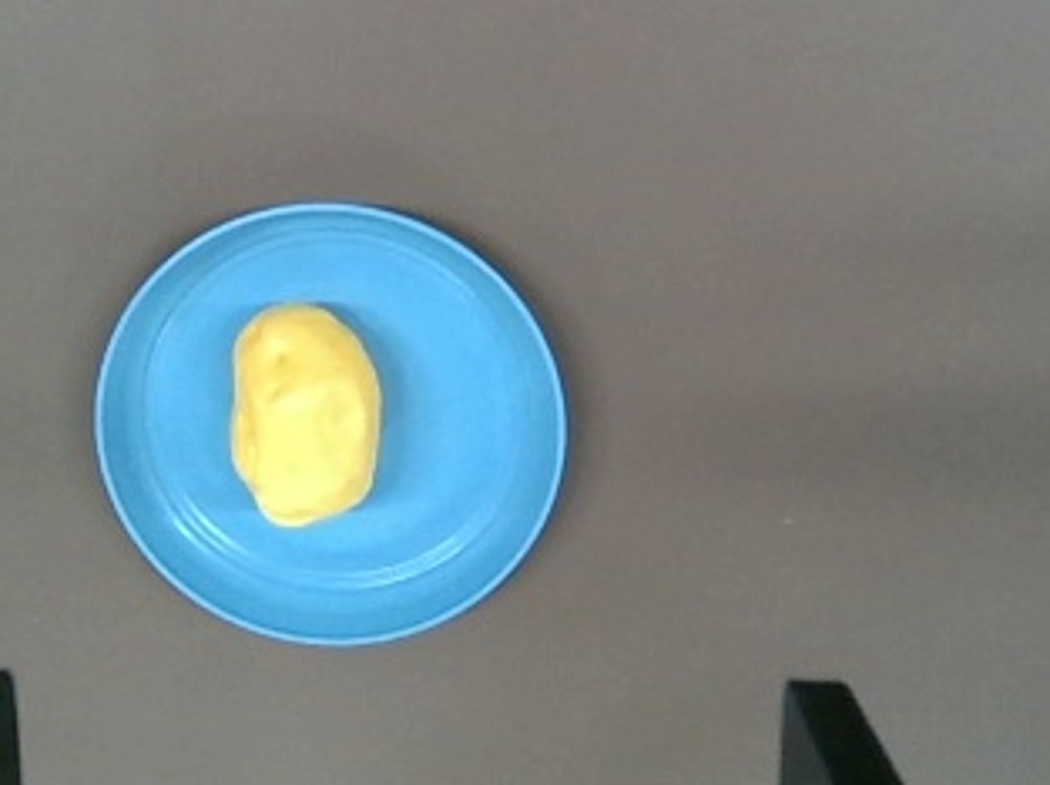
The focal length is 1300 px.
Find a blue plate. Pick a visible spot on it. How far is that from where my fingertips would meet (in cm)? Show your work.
Where the fingertips would meet: pixel (412, 709), depth ≈ 16.4 cm
Blue plate: pixel (471, 447), depth ≈ 55.9 cm
Forward = object depth - fingertip depth = 55.9 - 16.4 = 39.5 cm
Right of the fingertips ≈ -0.1 cm
Down from the fingertips ≈ 3.1 cm
Total distance = √(forward² + right² + down²) = √(39.5² + (-0.1)² + 3.1²) = 39.6 cm
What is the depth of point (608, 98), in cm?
53.4
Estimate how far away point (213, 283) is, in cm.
54.4
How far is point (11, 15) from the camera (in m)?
0.528
